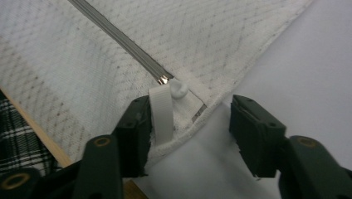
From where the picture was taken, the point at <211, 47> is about 134 mm away.
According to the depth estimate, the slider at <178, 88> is 108 mm from the camera.
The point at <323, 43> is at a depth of 133 mm.
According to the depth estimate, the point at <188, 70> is 131 mm from the camera.
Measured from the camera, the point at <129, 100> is 106 mm away.
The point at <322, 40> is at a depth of 134 mm.
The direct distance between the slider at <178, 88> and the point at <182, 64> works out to 31 mm.
